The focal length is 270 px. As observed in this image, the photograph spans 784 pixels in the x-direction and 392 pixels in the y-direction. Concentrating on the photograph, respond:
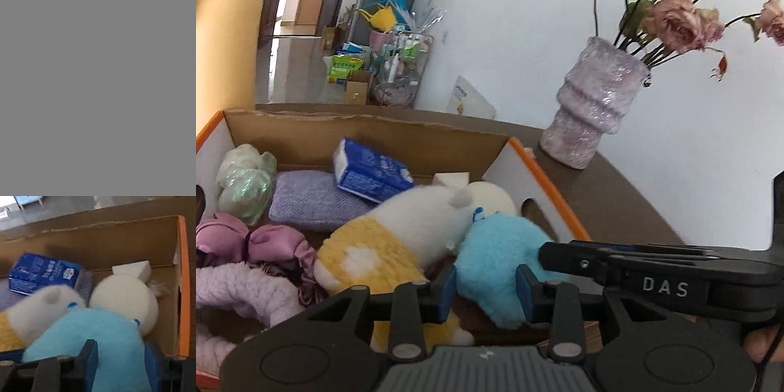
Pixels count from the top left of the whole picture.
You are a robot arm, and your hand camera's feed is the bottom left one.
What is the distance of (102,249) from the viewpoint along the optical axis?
0.317 meters

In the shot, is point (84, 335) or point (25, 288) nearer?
point (84, 335)

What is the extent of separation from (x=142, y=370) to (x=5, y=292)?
0.663 ft

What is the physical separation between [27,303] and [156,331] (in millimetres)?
124

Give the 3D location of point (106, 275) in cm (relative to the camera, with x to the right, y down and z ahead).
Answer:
(1.1, -2.3, 33.0)

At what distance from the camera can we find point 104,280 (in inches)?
9.79

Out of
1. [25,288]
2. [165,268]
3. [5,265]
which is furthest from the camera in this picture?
[5,265]

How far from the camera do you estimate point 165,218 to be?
10.71 inches

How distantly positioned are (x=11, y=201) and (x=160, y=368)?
2.999m

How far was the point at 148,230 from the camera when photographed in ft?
0.941

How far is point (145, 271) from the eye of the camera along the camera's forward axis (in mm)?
300

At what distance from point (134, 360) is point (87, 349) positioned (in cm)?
4.9

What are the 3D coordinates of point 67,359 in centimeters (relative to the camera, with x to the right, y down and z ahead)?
(-1.3, 2.8, 11.1)

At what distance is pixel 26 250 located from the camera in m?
0.345

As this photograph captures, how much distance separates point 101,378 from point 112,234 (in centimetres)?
18.7

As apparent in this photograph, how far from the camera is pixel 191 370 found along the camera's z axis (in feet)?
0.303

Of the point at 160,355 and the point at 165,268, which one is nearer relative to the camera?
the point at 160,355

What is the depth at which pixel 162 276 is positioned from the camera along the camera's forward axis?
30.3 centimetres

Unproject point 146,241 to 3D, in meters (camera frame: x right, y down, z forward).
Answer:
(0.055, -0.059, 0.297)

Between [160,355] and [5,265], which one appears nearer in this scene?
[160,355]

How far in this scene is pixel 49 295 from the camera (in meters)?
0.222

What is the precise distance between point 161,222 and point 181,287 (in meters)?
0.110

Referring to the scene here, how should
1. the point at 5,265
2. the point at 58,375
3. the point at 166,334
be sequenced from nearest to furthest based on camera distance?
the point at 58,375
the point at 166,334
the point at 5,265
